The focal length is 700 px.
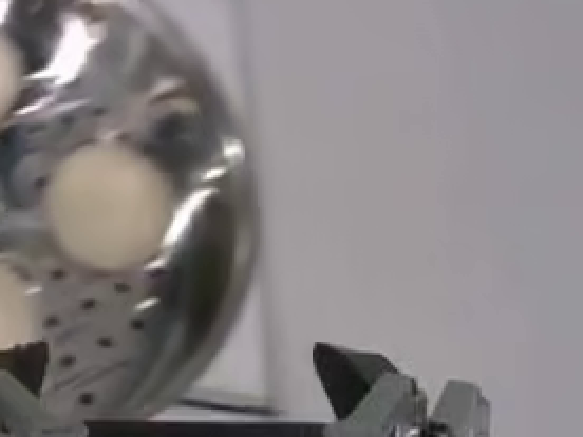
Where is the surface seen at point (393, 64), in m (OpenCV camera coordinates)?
(0.079, -0.124, 0.586)

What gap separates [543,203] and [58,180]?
0.286 meters

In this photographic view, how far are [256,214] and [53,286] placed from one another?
11.8cm

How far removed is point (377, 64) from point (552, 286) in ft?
0.807

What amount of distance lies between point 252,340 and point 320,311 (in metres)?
0.066

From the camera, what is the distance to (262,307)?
2.115 feet

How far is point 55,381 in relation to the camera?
13.73 inches

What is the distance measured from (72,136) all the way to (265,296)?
28.5cm

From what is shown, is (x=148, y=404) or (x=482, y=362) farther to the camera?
(x=482, y=362)

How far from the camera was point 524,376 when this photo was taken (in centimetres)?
43.7

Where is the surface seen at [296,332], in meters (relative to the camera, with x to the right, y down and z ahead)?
(0.001, 0.099, 0.625)

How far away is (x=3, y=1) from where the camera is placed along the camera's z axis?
41.2cm

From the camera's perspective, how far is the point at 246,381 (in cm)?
59.6

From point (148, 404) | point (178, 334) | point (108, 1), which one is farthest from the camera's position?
point (108, 1)

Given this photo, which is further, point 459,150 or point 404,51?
point 404,51

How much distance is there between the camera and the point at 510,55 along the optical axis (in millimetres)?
493

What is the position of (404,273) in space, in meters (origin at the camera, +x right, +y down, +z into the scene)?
(0.077, 0.039, 0.531)

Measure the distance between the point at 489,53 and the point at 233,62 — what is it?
353mm

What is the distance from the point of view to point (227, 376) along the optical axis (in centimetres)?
58.7

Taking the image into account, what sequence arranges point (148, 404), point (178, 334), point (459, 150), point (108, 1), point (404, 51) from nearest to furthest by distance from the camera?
point (148, 404) < point (178, 334) < point (108, 1) < point (459, 150) < point (404, 51)

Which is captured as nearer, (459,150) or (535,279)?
(535,279)

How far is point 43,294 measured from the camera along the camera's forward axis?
0.365 metres

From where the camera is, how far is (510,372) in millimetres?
447
